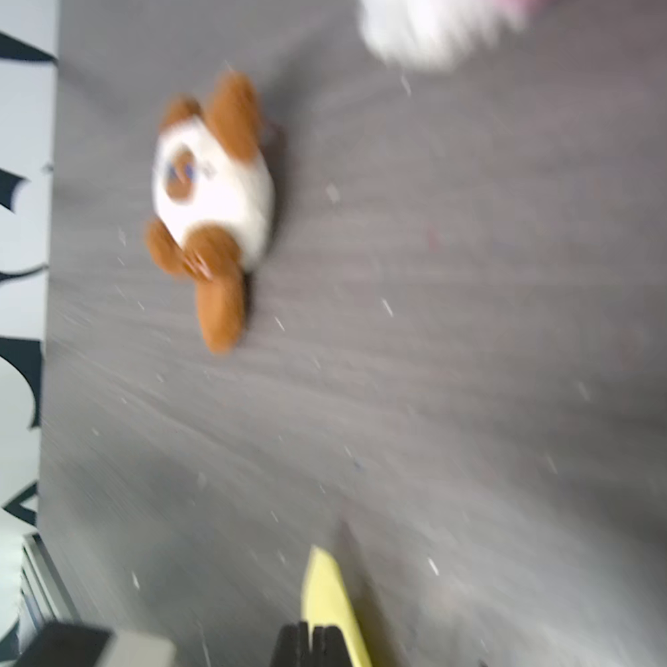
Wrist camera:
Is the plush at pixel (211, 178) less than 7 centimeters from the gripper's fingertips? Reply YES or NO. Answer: NO.
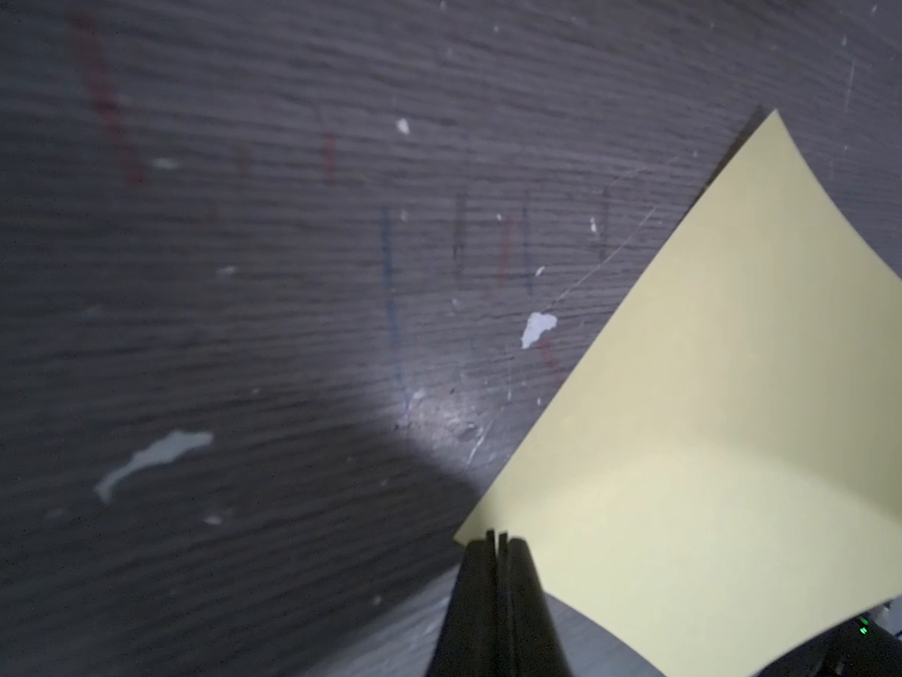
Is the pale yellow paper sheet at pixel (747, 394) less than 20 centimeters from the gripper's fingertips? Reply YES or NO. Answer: YES.
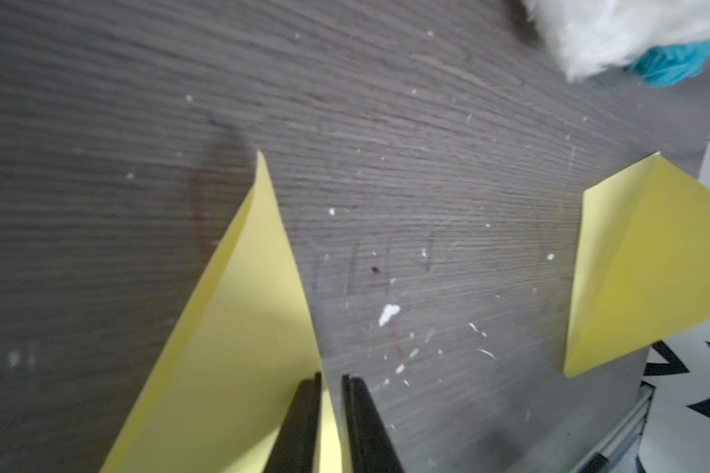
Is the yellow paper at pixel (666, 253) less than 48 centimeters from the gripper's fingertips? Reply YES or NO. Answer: YES.
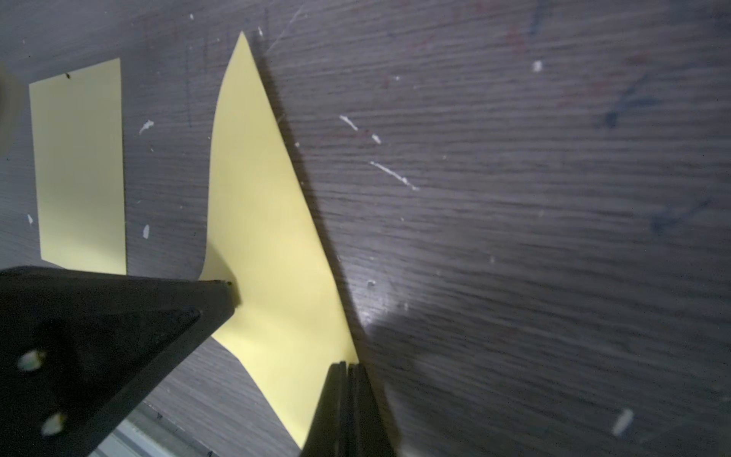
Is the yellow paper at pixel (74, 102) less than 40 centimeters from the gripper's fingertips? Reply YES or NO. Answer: YES.
